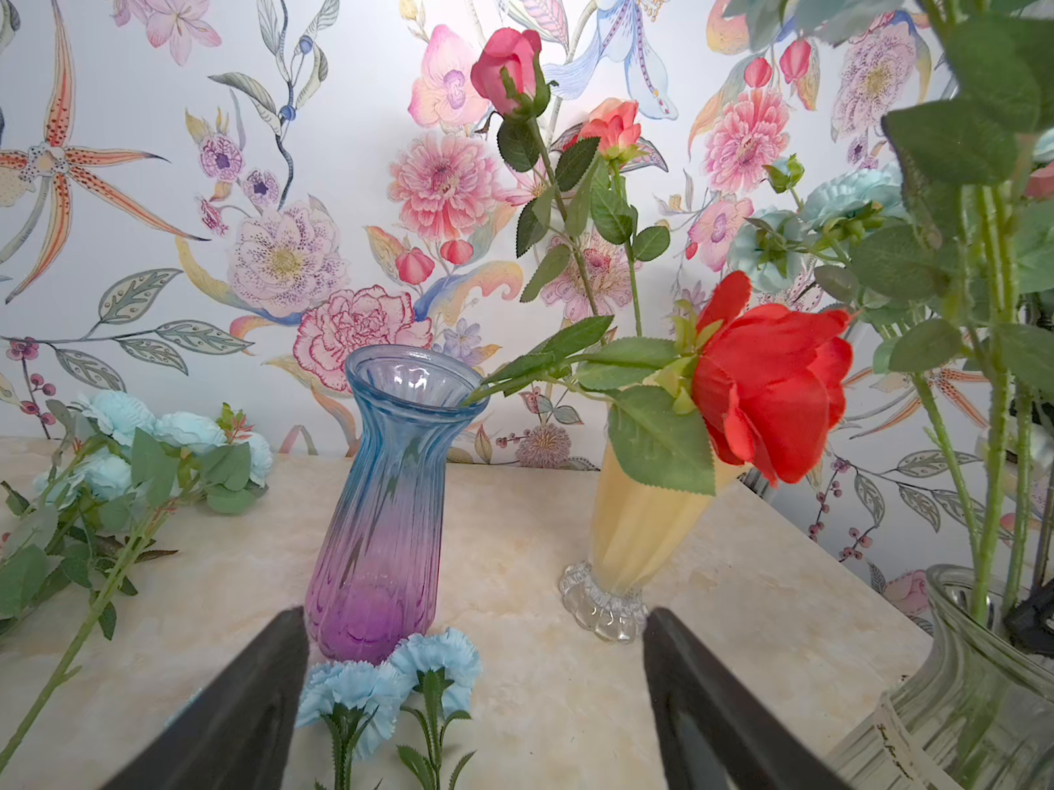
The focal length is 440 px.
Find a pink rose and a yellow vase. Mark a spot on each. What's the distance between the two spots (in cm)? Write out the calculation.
Pink rose: pixel (511, 51), depth ≈ 32.3 cm
Yellow vase: pixel (643, 517), depth ≈ 37.6 cm
Difference in the image plane ≈ 35.3 cm
Depth difference = 37.6 - 32.3 = 5.3 cm
Distance = sqrt(difference in the image plane^2 + depth difference^2) = sqrt(35.3^2 + 5.3^2) = 35.7 cm
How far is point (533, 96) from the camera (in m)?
0.342
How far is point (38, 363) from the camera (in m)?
0.448
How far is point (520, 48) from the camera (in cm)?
32.3
